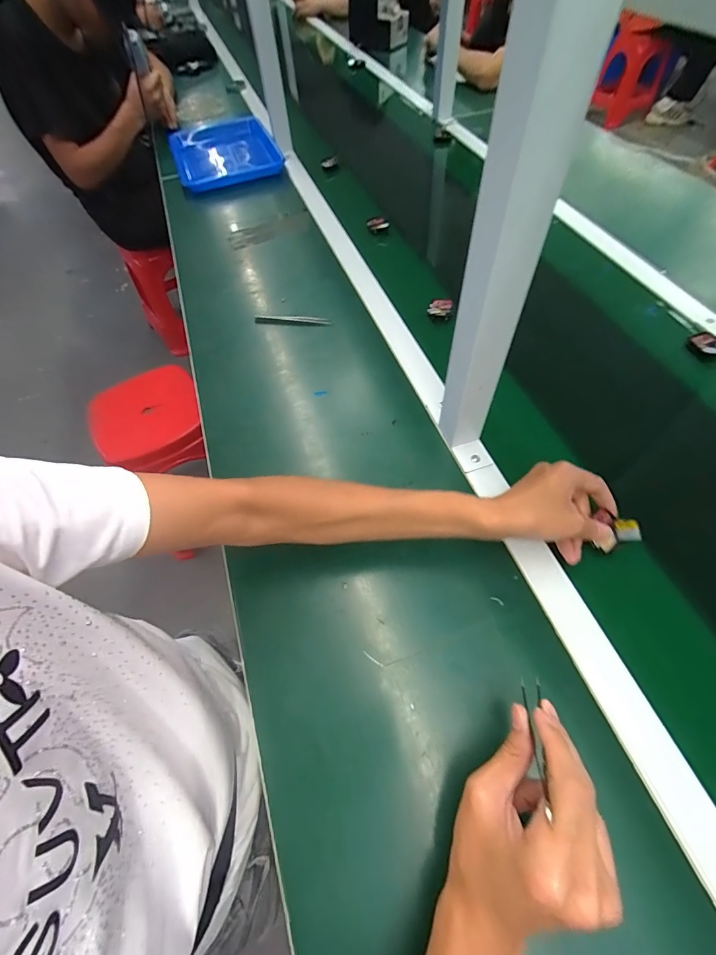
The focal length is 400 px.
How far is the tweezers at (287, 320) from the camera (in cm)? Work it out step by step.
Edges: (254, 320), (329, 321)
Physical span parallel to the image plane ~ 12.5 cm
Apparent span = sqrt((329 - 254)**2 + (321 - 320)**2) = 75 px
Depth = focal length * physical span / apparent span = 400 * 12.5 / 75 = 66.7 cm
